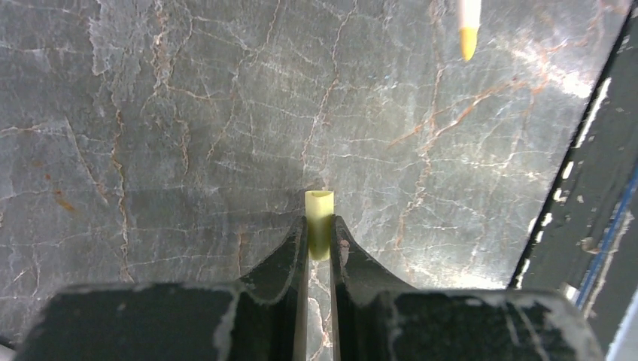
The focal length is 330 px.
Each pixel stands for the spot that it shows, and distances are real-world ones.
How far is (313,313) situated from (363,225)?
9.2cm

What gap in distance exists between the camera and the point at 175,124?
13.5 cm

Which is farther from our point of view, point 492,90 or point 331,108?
point 492,90

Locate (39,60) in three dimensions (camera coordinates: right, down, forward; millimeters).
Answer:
(-104, -44, 118)

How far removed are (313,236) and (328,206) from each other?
0.096ft

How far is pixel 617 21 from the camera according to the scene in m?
0.194

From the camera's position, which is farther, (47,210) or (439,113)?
(439,113)

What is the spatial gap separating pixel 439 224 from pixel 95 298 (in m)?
0.175

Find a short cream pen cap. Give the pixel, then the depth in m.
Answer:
[319,207], 0.139 m

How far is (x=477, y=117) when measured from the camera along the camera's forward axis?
17.8 cm

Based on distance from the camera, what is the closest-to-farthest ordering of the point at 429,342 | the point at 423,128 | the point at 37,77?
the point at 429,342 < the point at 37,77 < the point at 423,128

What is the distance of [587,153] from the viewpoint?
0.207 meters

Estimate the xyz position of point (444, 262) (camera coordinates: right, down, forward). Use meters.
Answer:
(0.070, 0.047, 0.190)

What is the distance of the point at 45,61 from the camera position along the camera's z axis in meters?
0.119

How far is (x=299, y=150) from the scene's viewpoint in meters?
0.152

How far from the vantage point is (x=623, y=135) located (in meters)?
0.213

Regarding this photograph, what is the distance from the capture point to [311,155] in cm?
15.5

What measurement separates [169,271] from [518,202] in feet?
0.649
